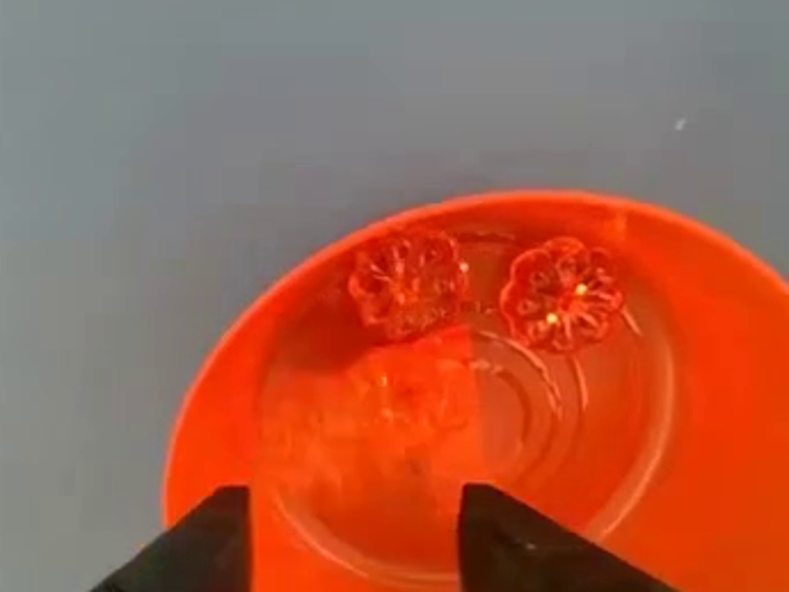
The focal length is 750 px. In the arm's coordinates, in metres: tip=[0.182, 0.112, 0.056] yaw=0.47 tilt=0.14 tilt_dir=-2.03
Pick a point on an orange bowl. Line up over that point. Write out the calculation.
Orange bowl: at (710, 474)
Spot straight below the gripper: (369, 358)
Gap right in the image ≈ 0.071 m
Gap up in the image ≈ -0.016 m
Image right, in the arm's axes = (cos(yaw), sin(yaw)) = (cos(0.47), sin(0.47)) = (0.892, 0.453)
Image up, in the arm's axes = (-sin(yaw), cos(yaw)) = (-0.453, 0.892)
Move = gap right × image right + gap up × image up = 0.071 × (0.892, 0.453) + (-0.016) × (-0.453, 0.892) = (0.071, 0.018) m
Goal = tip + move = (0.182, 0.112) + (0.071, 0.018) = (0.253, 0.130) m
Length of the move = √(0.071² + 0.018²) = 0.073 m
Lined up to begin with (within 0.02 m)? 0.073 ≥ 0.02, so no
